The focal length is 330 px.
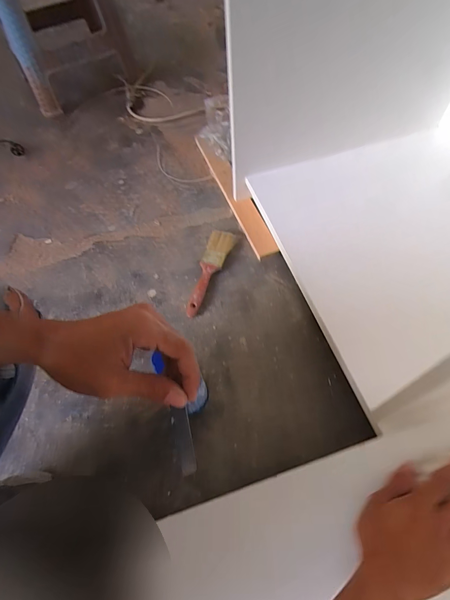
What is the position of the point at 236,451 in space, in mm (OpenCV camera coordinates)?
(20, 249, 548)

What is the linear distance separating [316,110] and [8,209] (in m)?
0.78

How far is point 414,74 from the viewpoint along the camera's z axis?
61.4 cm

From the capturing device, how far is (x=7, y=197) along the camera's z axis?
871 millimetres

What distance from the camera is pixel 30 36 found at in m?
0.91

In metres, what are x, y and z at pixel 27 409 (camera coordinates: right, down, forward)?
(-0.355, 0.197, 0.598)

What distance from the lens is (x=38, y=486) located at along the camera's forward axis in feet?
1.66

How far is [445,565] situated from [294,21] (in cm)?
57.8

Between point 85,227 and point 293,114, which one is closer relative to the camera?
point 293,114

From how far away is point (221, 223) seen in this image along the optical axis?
792mm

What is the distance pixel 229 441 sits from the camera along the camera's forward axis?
557 mm

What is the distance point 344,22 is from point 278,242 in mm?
408

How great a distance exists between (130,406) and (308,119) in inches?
24.10

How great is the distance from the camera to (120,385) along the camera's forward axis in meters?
0.27

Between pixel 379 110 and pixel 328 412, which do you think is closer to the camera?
pixel 328 412

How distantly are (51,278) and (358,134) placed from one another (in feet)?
2.42

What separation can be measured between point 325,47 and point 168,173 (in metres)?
0.55

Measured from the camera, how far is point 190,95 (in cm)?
105.0

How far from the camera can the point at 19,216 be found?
0.85 meters

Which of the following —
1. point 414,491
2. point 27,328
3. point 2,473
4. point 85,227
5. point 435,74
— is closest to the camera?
point 27,328

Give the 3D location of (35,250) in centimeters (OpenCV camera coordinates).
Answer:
(-44.9, -11.7, 78.9)

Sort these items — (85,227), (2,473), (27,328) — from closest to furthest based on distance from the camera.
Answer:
(27,328) → (2,473) → (85,227)

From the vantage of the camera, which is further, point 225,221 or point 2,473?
point 225,221
